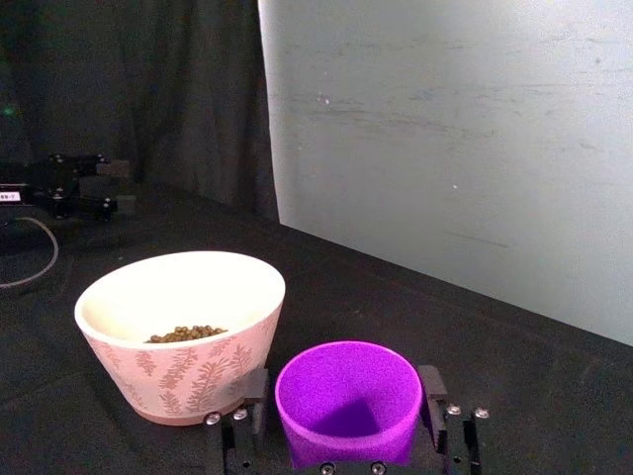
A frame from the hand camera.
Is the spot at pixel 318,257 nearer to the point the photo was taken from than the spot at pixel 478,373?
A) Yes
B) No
B)
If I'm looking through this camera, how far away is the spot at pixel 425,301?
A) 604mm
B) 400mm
B)
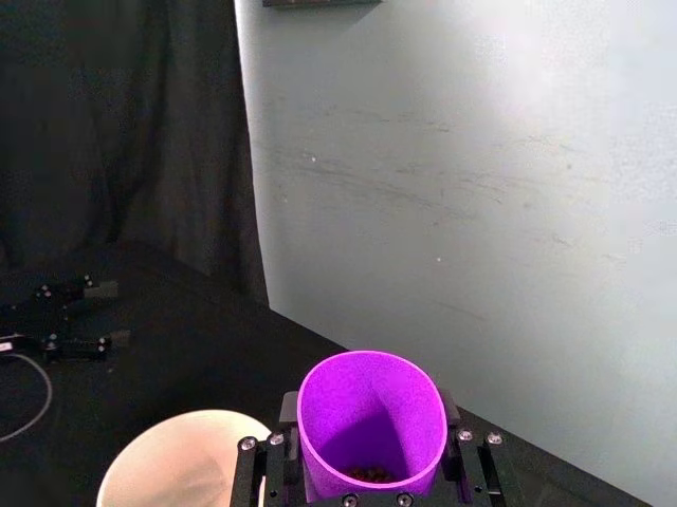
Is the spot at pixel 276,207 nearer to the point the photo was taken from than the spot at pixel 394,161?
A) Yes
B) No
B)
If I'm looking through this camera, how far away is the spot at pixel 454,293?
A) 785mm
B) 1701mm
A)
